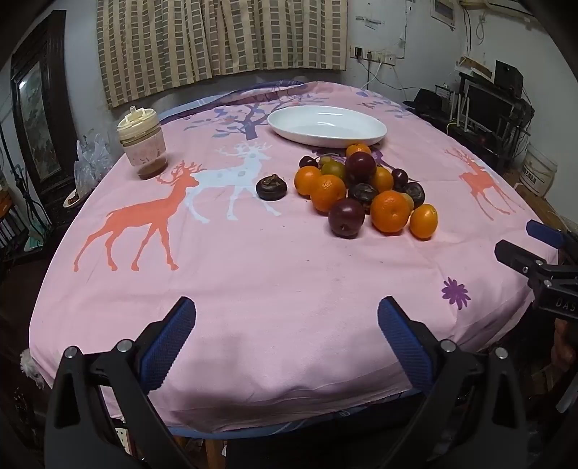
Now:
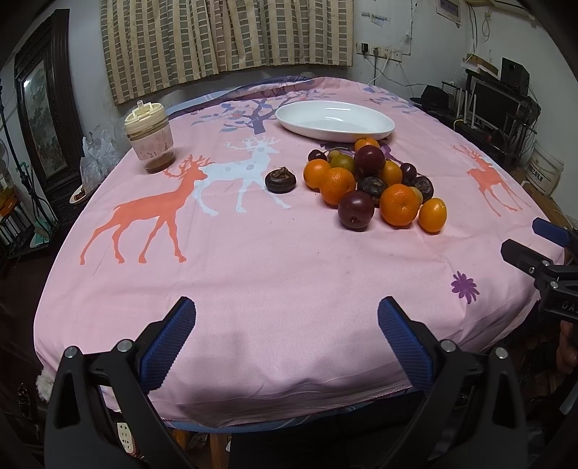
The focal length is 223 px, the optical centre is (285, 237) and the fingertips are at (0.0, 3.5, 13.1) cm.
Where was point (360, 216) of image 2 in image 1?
[350, 223]
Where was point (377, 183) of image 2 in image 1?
[368, 190]
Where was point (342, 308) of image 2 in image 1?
[331, 315]
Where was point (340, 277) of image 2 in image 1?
[330, 284]
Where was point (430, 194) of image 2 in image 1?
[422, 200]
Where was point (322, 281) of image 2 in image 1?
[311, 289]
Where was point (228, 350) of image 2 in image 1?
[220, 357]
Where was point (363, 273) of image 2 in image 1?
[352, 280]
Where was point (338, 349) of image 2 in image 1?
[328, 356]
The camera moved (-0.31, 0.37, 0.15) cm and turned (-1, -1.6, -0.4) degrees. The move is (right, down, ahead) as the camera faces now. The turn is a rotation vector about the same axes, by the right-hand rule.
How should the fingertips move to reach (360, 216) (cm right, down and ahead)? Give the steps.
Match in image 1: (350, 223)
Lens distortion: small
Corrected for the turn = (350, 223) rotated by (1, 1.6, 0.4) degrees = (357, 219)
Parallax in x = 357 - 360 = -3 px, too small to triangulate
Depth by eye ≈ 21.0 cm
Right of the camera ≈ 7.3 cm
Down from the camera ≈ -2.1 cm
Offset = (right, down, depth) - fingertips = (7.3, -2.1, 21.0) - (0.0, 3.5, 13.1) = (7.3, -5.6, 7.9) cm
Would closing now pinch that exact spot? no
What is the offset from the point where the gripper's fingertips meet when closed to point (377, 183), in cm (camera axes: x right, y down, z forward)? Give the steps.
Match in image 1: (368, 190)
Lens distortion: small
Corrected for the turn = (368, 190) rotated by (1, 1.6, 0.4) degrees = (376, 186)
Parallax in y = 186 - 183 = 3 px, too small to triangulate
Depth by eye ≈ 24.8 cm
Right of the camera ≈ 11.1 cm
Down from the camera ≈ -6.5 cm
Offset = (right, down, depth) - fingertips = (11.1, -6.5, 24.8) - (0.0, 3.5, 13.1) = (11.1, -10.0, 11.7) cm
Would closing now pinch that exact spot? no
